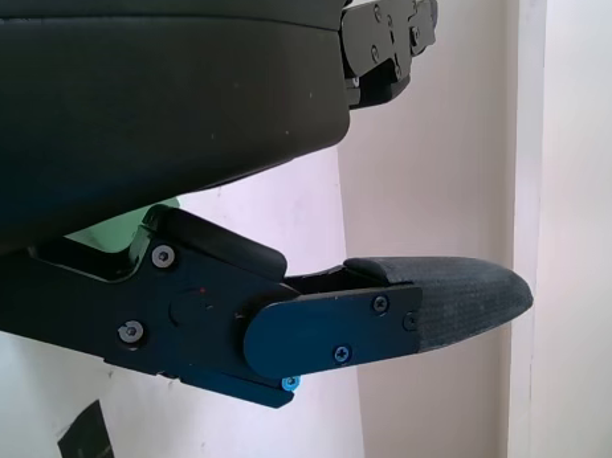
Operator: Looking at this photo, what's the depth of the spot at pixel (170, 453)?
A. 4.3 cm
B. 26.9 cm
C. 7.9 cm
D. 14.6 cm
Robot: B. 26.9 cm
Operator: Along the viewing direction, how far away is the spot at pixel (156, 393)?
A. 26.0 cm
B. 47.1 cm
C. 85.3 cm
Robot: A. 26.0 cm
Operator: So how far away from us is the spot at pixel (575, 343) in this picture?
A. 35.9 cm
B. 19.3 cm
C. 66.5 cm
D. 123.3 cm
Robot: C. 66.5 cm
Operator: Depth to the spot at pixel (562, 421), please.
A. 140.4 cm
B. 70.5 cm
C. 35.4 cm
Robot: B. 70.5 cm
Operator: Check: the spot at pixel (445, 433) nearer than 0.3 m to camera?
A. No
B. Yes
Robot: A. No
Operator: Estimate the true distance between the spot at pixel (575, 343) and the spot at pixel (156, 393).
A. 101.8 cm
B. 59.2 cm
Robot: B. 59.2 cm
